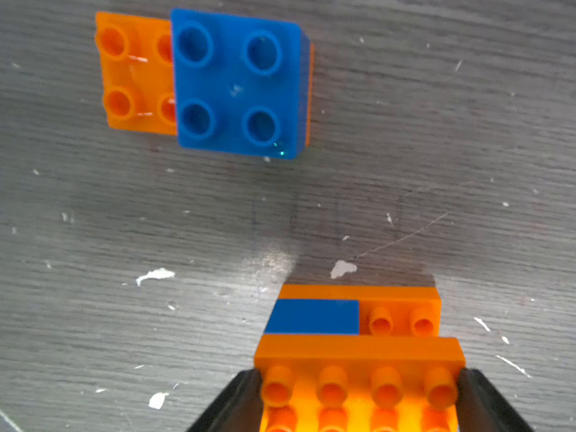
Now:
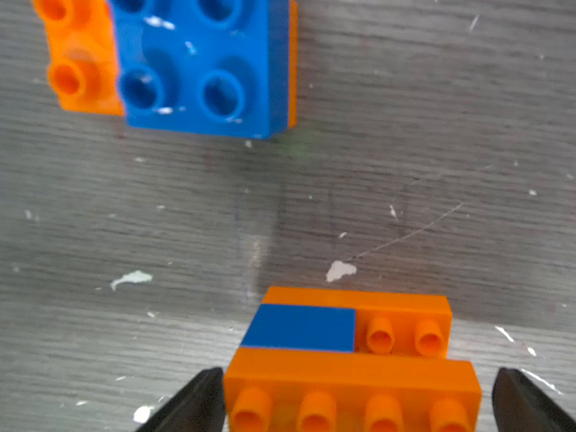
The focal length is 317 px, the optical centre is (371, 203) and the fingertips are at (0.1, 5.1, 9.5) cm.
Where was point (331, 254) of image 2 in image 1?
[335, 254]
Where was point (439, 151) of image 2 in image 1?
[428, 169]
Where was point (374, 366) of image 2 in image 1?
[377, 344]
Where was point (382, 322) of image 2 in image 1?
[382, 311]
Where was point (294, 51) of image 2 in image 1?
[310, 84]
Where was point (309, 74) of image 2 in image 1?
[322, 102]
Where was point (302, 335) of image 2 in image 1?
[313, 323]
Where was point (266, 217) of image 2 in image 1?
[279, 222]
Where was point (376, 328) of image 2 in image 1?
[377, 315]
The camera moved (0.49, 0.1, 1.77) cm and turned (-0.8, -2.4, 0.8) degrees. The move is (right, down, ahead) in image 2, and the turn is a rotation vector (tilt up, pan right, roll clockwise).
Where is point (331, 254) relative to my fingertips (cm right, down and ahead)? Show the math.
In image 1: (335, 254)
Lens distortion: small
Corrected for the turn = (335, 254) rotated by (0.8, 2.4, -0.8) degrees = (349, 250)
Parallax in x = 349 - 331 = 18 px
Pixels from centre = 349 - 371 = -22 px
Depth = (focal length * move right - pixels from centre * move ahead) / parallax = (317 * 0.49 - (-22) * 1.77) / 18 = (155.33 - (-38.94)) / 18 = 194.27 / 18 = 10.8 cm
Right of the camera: about -1.3 cm
Down from the camera: about 1.6 cm
Offset = (right, down, depth) - fingertips = (-1.3, 1.6, 10.8) - (0.1, 5.1, 9.5) = (-1.4, -3.5, 1.3) cm
Between the fingers? no
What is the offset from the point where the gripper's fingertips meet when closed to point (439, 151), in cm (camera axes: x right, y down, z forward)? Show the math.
In image 1: (428, 169)
Lens distortion: small, but non-square pixels can throw off triangulation
Depth by eye: about 9.6 cm
Right of the camera = (x - centre x) * depth / focal length = (439 - 371) * 9.6 / 317 = 2.1 cm
Down from the camera = (y - centre y) * depth / focal length = (151 - 203) * 9.6 / 317 = -1.6 cm
Offset = (right, down, depth) - fingertips = (2.1, -1.6, 9.6) - (0.1, 5.1, 9.5) = (2.0, -6.7, 0.1) cm
Between the fingers? no
